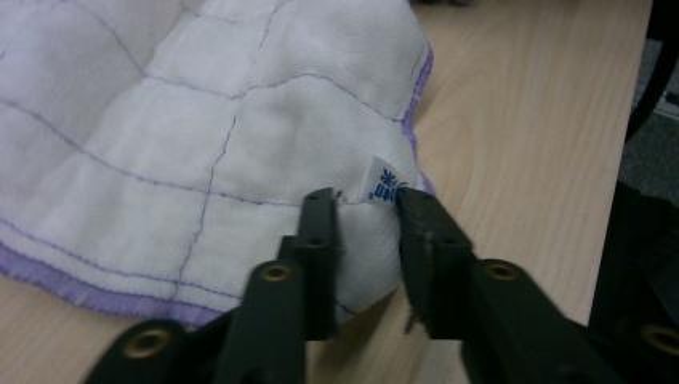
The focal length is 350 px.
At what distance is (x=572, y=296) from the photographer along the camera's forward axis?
0.107m

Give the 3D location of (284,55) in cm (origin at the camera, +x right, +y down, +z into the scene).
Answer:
(-2.1, -5.3, 13.5)

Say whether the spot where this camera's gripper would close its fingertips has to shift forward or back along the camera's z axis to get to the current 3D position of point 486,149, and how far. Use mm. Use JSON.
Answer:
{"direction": "forward", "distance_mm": 21}

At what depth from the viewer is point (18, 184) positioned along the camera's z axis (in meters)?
0.120

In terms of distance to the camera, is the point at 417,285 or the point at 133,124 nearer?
the point at 417,285

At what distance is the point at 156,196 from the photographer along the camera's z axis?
10.3 cm

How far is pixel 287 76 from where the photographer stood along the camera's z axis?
0.129 meters

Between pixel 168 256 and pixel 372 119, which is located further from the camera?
pixel 372 119

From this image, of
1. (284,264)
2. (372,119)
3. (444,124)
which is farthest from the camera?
(444,124)

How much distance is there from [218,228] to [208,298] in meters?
0.019

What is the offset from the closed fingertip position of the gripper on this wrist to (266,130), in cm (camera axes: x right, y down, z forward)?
(-3.5, -2.7, 0.4)

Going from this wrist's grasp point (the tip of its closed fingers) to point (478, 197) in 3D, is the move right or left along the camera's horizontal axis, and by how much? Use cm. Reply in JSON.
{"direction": "right", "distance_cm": 3.9}

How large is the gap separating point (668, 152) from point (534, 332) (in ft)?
3.154

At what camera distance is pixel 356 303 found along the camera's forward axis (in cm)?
8.9

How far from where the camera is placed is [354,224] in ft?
0.313

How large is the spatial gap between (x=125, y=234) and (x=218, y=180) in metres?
0.036

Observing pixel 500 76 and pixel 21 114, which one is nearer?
pixel 21 114

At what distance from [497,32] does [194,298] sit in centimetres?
17.5

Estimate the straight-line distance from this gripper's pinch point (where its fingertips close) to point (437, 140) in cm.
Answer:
4.5

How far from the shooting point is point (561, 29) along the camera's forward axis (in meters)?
0.171

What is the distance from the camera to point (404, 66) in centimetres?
13.1

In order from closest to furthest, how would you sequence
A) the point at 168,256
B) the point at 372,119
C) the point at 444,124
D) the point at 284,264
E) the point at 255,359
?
the point at 255,359 < the point at 284,264 < the point at 168,256 < the point at 372,119 < the point at 444,124

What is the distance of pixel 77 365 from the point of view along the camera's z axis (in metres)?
0.095

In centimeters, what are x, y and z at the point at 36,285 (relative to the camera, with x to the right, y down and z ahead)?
(-9.3, 2.9, 10.6)

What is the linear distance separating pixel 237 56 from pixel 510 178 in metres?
0.120

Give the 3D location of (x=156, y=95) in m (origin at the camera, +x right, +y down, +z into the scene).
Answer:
(-0.076, -0.040, 0.145)

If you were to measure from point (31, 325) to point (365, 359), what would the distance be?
3.82 inches
